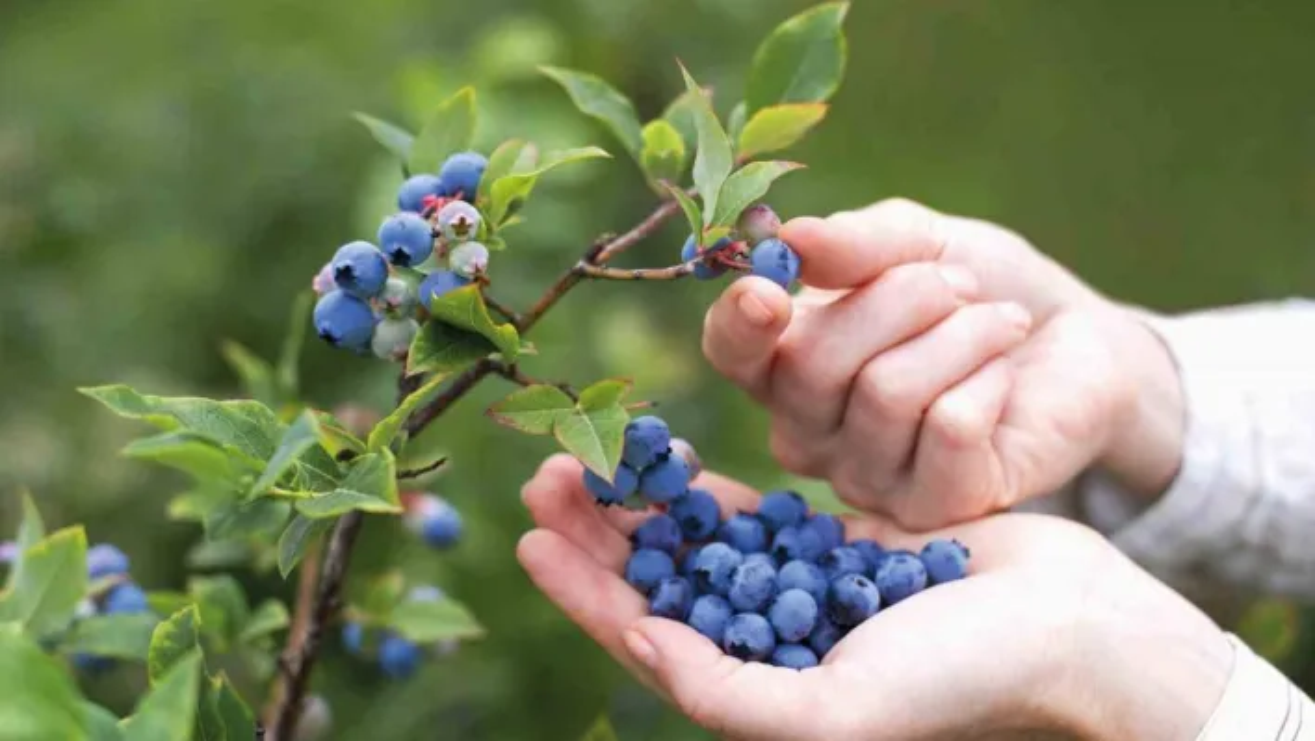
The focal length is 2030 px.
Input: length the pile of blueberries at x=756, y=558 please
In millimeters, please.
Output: 115 mm
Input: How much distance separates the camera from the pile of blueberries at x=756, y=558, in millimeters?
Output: 614 mm
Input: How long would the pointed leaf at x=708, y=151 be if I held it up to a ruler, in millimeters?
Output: 41 mm
